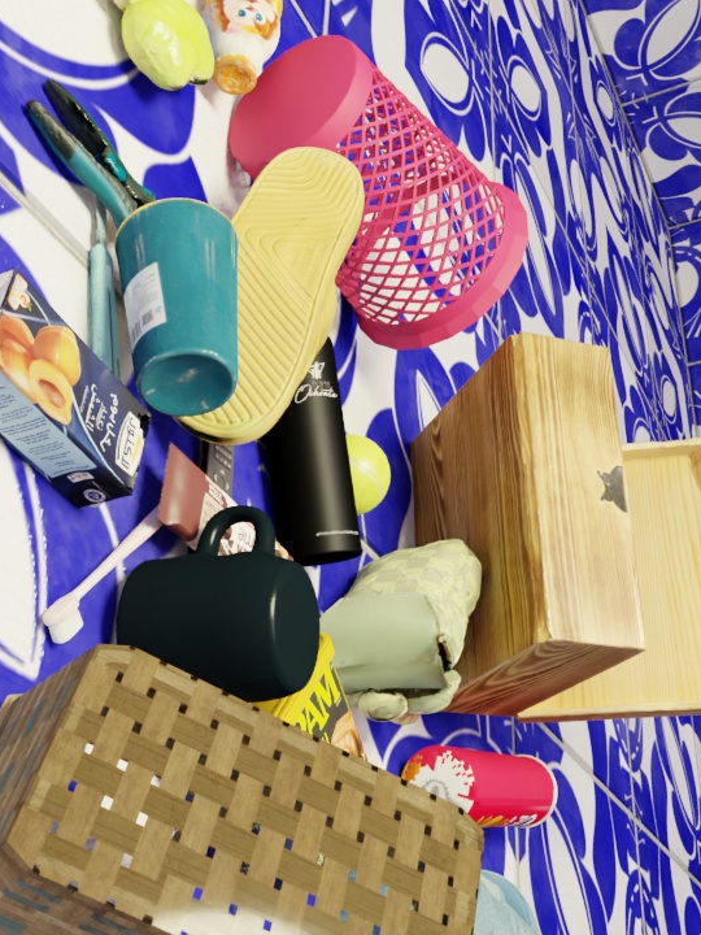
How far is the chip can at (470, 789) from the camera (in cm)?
107.0
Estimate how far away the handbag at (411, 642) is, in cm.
94.3
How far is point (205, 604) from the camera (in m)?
0.66
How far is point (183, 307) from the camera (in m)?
0.68
